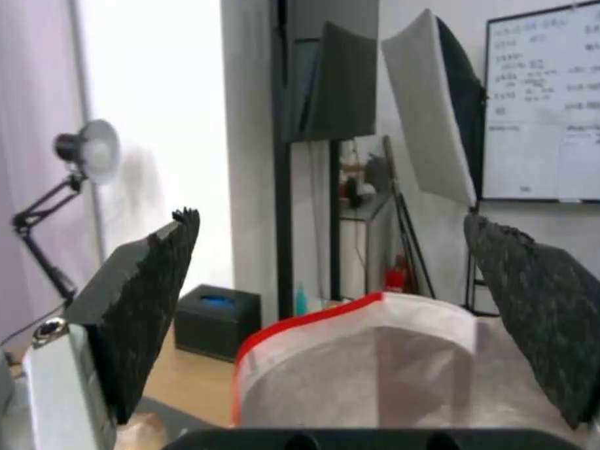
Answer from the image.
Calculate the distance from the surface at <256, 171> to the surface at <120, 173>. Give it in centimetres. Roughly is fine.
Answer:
45 cm
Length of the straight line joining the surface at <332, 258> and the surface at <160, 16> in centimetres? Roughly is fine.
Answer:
100 cm
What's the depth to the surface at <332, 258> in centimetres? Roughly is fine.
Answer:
150 cm
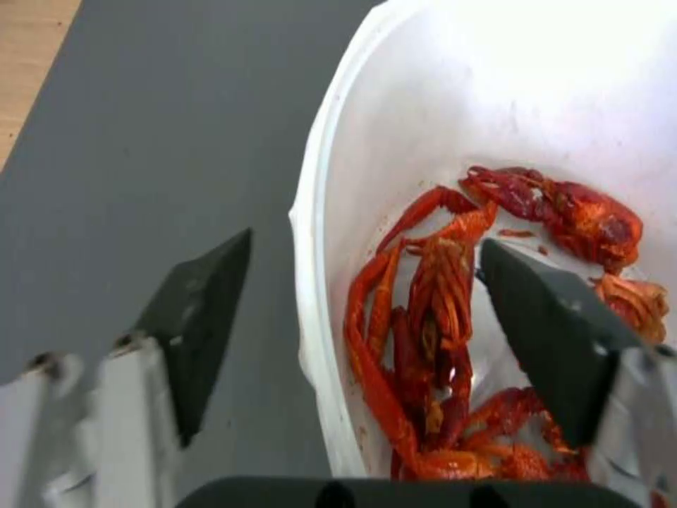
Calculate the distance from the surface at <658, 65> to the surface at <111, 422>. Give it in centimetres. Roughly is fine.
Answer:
24 cm
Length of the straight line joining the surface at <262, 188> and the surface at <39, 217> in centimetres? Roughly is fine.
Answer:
13 cm
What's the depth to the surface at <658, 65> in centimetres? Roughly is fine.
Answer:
16 cm
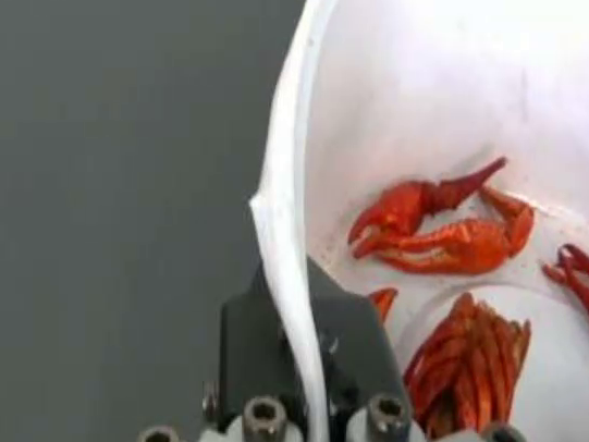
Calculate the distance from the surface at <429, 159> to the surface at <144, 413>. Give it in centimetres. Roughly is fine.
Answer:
13 cm
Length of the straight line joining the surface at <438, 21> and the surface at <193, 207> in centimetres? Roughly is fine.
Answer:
10 cm
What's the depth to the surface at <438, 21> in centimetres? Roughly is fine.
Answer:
20 cm
